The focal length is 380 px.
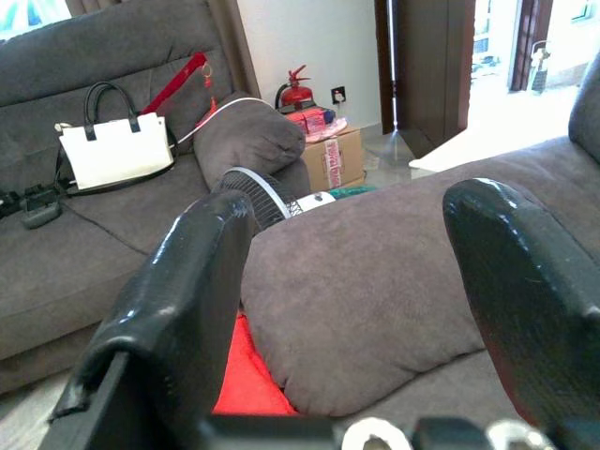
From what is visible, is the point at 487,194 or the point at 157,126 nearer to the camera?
the point at 487,194

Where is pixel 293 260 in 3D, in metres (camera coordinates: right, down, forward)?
(-0.003, 0.053, 0.498)

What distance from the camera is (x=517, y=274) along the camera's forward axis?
0.070 m

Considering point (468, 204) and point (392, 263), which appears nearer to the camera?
point (468, 204)

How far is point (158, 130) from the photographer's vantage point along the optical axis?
1187mm

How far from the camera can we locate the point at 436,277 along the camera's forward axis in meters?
0.472

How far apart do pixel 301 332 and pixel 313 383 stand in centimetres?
6.0

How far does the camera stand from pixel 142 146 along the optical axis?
1.174 metres

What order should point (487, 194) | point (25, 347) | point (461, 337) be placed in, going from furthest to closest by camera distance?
point (25, 347)
point (461, 337)
point (487, 194)

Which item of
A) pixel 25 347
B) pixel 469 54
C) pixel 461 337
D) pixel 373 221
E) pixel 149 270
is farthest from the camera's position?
pixel 469 54

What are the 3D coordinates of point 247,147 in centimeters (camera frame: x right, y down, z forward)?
(-12.1, -18.1, 94.7)

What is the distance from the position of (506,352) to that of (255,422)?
56 millimetres

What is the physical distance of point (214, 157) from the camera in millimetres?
993

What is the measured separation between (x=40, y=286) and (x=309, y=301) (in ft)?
2.547

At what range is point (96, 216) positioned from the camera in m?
0.995

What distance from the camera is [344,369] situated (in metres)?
0.436

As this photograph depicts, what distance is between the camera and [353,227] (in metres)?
0.523

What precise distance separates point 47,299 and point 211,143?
0.566 meters

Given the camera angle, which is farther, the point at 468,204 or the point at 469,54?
the point at 469,54

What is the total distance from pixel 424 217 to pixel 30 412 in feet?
3.899

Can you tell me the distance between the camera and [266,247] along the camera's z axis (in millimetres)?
532

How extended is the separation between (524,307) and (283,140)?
2.992 feet

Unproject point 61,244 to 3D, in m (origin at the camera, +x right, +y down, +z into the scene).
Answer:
(-0.589, 0.061, 0.947)
